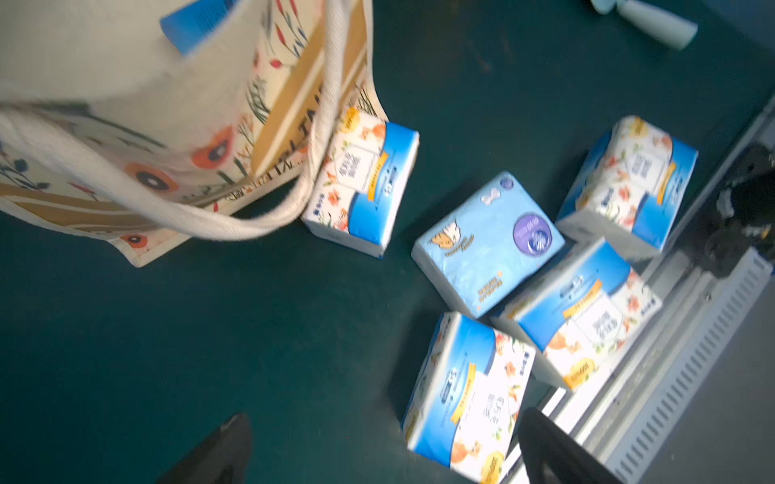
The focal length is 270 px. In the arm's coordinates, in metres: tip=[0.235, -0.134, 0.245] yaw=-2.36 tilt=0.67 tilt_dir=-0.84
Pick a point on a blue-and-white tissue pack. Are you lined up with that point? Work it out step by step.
Blue-and-white tissue pack: pixel (496, 239)
Spot straight below the gripper: (375, 340)
Gap right in the picture ~ 0.128 m
Gap up in the picture ~ 0.104 m
Picture right, in the arm's axes = (cos(yaw), sin(yaw)) = (cos(-2.36), sin(-2.36)) = (-0.710, -0.704)
Picture up, in the arm's axes = (-sin(yaw), cos(yaw)) = (0.704, -0.710)
Move = gap right * picture right + gap up * picture up = 0.128 * (-0.710, -0.704) + 0.104 * (0.704, -0.710) = (-0.018, -0.164) m
Target = tip + move = (0.235, -0.134) + (-0.018, -0.164) = (0.217, -0.298) m
Distance to move = sqrt((-0.018)**2 + (-0.164)**2) = 0.165 m
Lined up (within 0.02 m)? 0.165 >= 0.02, so no
